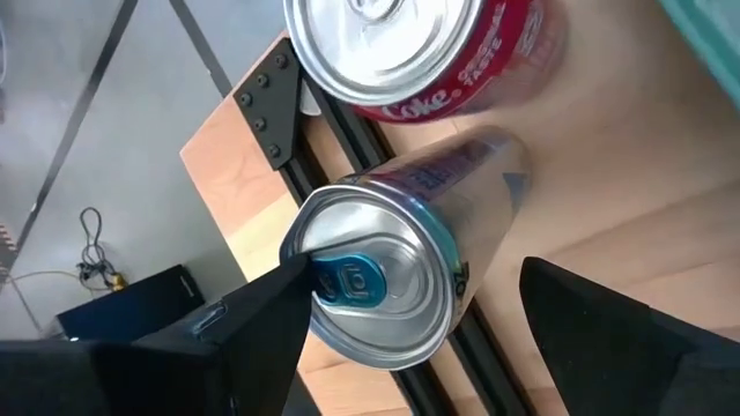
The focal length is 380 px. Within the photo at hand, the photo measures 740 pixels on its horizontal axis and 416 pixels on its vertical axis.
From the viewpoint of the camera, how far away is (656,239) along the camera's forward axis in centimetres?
17.3

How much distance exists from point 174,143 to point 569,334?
69.39 inches

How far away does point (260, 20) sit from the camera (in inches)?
47.34

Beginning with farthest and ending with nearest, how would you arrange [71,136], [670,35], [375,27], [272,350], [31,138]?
[31,138] > [71,136] > [670,35] > [375,27] > [272,350]

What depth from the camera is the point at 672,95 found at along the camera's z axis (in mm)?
156

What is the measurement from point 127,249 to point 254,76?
2156 millimetres

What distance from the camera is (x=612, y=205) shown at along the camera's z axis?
178 mm

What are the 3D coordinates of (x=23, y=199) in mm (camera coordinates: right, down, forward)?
(-2357, -84, 2496)

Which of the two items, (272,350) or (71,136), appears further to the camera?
(71,136)

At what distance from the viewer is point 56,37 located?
1793 millimetres

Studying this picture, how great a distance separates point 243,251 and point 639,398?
29.7 cm

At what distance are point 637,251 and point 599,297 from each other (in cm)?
12.8

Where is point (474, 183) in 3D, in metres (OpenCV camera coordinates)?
(0.034, -0.010, 0.126)

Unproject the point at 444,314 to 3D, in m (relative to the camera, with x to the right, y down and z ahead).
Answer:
(0.018, 0.025, 0.092)

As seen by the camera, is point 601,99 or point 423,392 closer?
point 601,99

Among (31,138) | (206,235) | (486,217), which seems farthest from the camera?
(31,138)

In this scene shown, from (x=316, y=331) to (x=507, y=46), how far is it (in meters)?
0.097

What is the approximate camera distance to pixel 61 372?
0.116ft

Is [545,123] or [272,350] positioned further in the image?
[545,123]

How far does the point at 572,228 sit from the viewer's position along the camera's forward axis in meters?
0.189

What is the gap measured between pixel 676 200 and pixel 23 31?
9.105 feet

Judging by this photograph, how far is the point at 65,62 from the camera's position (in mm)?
1813

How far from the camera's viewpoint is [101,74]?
5.568ft
